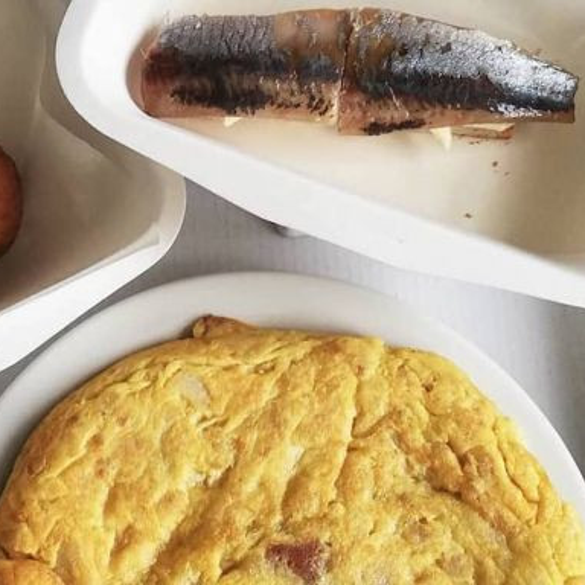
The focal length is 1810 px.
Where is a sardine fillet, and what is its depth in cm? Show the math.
Pixel: (349, 73)
Endpoints: (145, 61), (578, 83)
Apparent size = √((578 - 145)² + (83 - 61)²) = 434 px
Physical size ≈ 13.1 cm
Depth = focal length × physical size / apparent size = 1810 × 13.1 / 434 = 54.6 cm
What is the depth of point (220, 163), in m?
0.50
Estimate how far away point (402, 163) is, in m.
0.57
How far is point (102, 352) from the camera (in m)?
0.59
